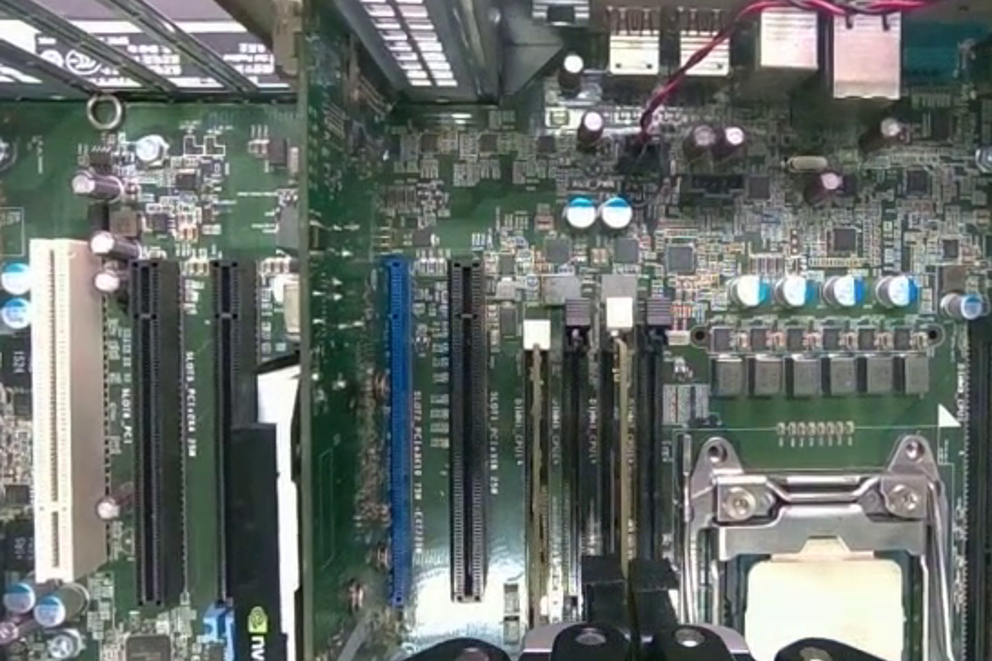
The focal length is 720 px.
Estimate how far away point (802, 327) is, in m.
0.20
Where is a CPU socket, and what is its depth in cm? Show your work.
Pixel: (813, 583)
Edges: (683, 562), (951, 560)
Size in the image = √((951 − 683)² + (562 − 560)²) = 268 px
Real size ≈ 7.4 cm
Distance = focal length × real size / size in the image = 720 × 7.4 / 268 = 19.9 cm
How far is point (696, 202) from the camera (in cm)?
19.8
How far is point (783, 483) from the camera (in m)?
0.20
